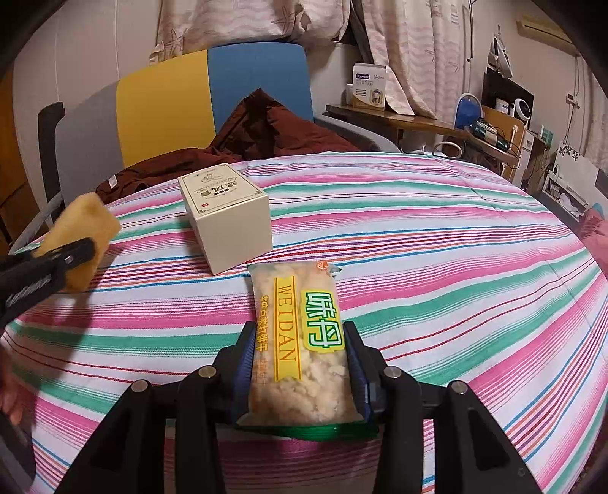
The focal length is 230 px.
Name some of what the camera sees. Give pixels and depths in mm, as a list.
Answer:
- snack packet (300, 342): 100 mm

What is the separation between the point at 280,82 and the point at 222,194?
798 mm

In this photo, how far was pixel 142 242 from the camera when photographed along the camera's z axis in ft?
0.636

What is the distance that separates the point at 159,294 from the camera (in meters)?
0.147

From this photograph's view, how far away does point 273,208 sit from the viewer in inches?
8.73

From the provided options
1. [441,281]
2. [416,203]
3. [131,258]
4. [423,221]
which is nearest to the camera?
[441,281]

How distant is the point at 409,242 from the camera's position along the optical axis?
0.594 feet

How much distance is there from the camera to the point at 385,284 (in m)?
0.149

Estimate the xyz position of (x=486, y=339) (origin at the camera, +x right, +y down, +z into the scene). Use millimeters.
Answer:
(121, 47, 108)

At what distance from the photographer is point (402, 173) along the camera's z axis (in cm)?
29.5

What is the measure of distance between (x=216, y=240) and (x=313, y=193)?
0.136m

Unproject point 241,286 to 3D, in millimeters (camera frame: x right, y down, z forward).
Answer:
(-38, 14, 153)

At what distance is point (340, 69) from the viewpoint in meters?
0.871

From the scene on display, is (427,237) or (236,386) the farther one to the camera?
(427,237)

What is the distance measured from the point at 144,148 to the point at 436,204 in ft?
2.904

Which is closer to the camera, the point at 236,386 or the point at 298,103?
the point at 236,386

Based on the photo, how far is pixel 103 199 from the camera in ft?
1.859

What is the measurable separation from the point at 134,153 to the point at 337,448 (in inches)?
37.37
